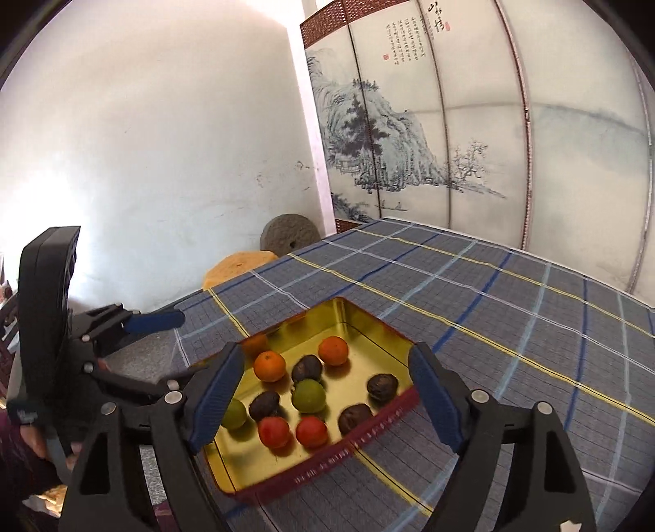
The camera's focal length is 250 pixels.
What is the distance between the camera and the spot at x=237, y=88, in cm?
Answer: Looks like 126.4 cm.
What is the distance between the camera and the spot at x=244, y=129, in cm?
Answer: Looks like 142.3 cm.
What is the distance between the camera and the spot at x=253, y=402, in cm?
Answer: Looks like 23.8 cm.
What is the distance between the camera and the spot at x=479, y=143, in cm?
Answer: Looks like 78.1 cm.
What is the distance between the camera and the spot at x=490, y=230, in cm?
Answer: Looks like 88.5 cm.
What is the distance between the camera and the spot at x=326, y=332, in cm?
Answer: Looks like 35.9 cm.
